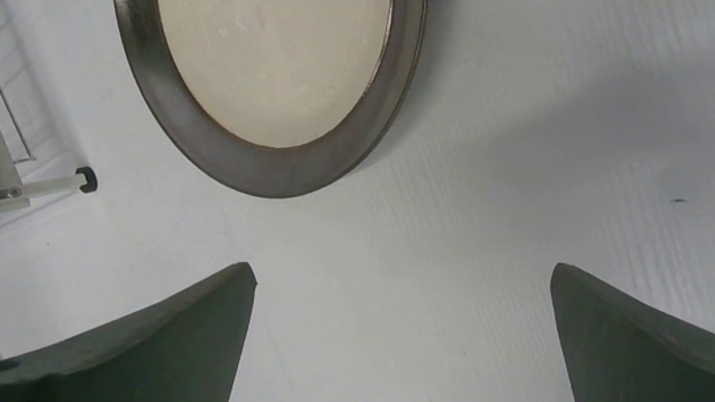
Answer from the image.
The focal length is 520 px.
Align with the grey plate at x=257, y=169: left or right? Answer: Left.
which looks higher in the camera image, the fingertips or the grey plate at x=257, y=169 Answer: The grey plate at x=257, y=169.
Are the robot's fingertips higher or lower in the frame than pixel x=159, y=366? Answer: Higher.
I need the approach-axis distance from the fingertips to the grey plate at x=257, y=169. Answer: 128mm.
